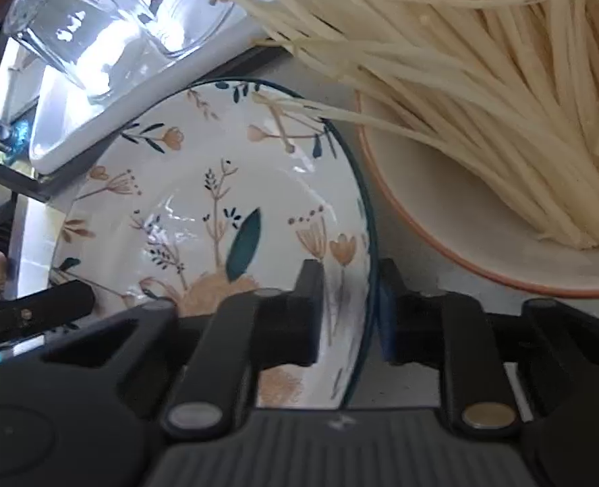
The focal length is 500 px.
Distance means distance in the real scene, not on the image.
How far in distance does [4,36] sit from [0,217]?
0.159 m

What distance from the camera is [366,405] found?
164 millimetres

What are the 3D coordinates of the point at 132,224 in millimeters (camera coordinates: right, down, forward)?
(-85, -7, 246)

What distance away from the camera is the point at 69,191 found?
311mm

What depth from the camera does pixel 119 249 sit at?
0.808ft

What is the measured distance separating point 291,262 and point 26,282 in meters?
0.231

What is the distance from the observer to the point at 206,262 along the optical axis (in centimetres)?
21.6

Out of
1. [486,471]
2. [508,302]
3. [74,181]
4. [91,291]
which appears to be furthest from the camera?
[74,181]

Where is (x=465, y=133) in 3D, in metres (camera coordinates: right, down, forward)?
(0.039, -0.026, 0.113)

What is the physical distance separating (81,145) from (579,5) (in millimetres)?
283

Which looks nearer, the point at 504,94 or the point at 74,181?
the point at 504,94

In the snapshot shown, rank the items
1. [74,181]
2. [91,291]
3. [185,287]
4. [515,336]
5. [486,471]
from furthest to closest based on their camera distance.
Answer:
[74,181] > [91,291] > [185,287] > [515,336] > [486,471]

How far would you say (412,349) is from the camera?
0.100 metres

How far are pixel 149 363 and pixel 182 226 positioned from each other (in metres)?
0.158

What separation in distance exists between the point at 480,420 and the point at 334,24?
8.8 cm

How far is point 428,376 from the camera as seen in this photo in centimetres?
16.0

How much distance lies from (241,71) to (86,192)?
10.4 centimetres

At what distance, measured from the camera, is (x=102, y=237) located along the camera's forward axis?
0.248 metres

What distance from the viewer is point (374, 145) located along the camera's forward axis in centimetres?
12.0

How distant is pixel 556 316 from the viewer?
84 millimetres

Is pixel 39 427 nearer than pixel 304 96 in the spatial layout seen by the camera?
Yes

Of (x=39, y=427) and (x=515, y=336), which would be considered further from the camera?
(x=515, y=336)

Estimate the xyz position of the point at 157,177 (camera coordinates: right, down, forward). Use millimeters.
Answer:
(-71, -31, 241)
